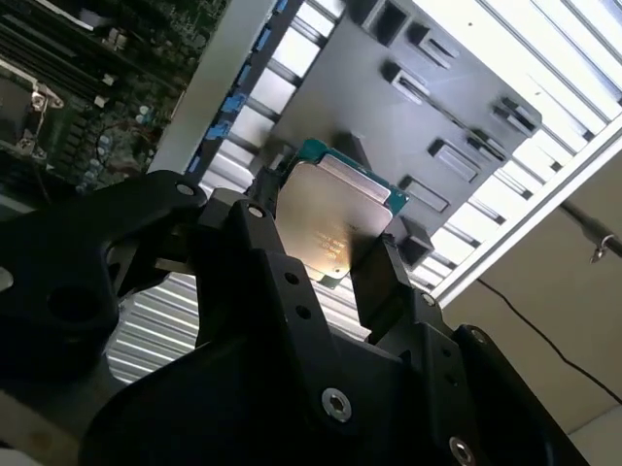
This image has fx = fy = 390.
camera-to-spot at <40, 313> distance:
6 centimeters.
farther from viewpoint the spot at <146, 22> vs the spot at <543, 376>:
The spot at <543, 376>.
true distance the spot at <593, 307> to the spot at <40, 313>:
207 centimeters.
